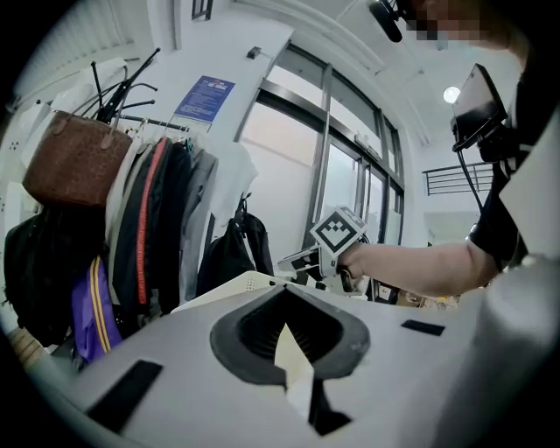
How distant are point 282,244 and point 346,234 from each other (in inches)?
43.92

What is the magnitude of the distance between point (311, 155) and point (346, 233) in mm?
1496

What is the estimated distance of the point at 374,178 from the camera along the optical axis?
1938 mm

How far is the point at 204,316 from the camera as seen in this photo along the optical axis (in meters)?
0.06

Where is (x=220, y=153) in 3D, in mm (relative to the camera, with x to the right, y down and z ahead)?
(-319, -352, 616)

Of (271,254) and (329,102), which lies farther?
(329,102)

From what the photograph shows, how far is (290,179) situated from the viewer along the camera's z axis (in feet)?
4.37

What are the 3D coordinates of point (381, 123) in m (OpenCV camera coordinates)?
(2.362, -2.274, 2.236)

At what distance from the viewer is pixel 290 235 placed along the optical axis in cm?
132.1

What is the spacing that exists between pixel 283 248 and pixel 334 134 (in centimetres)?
163.1

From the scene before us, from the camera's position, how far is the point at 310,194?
141.5 cm

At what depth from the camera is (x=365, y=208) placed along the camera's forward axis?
1.75 meters

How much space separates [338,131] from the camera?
1.50 metres

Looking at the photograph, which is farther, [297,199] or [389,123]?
[389,123]

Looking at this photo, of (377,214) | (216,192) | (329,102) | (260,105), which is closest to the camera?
(216,192)

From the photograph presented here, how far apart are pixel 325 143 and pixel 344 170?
1.516 feet

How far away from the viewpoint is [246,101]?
828mm

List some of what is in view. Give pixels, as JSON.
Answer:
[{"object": "brown bag", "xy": [73, 161]}]
